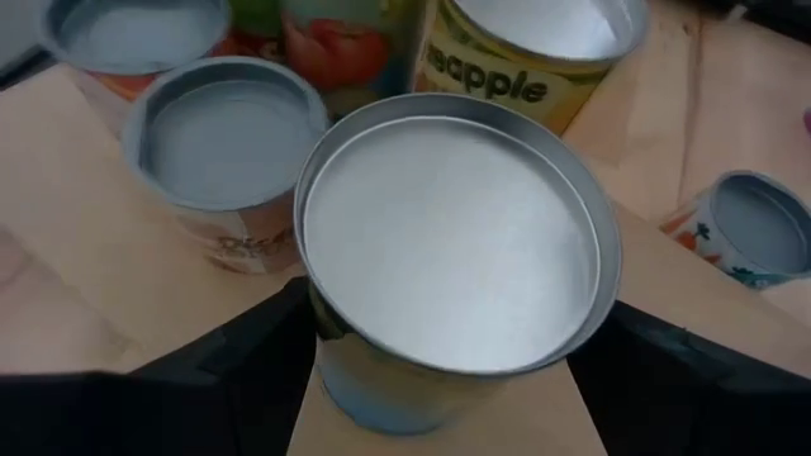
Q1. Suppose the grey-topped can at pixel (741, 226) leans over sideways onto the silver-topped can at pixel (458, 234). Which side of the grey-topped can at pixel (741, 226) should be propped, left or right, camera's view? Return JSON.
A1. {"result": "left"}

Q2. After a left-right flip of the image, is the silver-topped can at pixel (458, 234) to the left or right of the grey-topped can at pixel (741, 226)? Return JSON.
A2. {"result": "right"}

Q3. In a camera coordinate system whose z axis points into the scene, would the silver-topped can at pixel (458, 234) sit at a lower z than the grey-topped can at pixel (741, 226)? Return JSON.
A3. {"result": "yes"}

